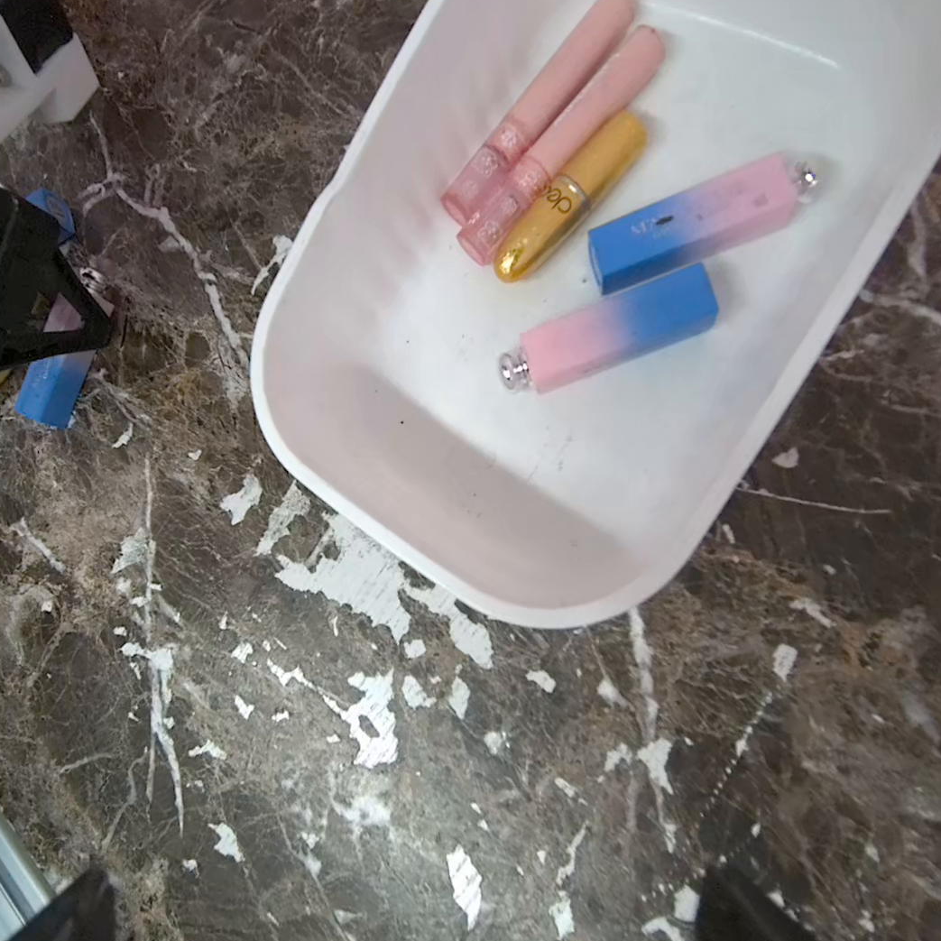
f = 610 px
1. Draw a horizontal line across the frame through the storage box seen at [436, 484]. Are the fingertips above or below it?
below
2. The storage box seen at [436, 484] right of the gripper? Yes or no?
yes
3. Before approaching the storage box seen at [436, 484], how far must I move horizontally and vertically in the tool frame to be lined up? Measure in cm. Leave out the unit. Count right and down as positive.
(1.2, 2.3)
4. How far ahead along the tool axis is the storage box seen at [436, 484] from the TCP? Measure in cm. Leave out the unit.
17.5
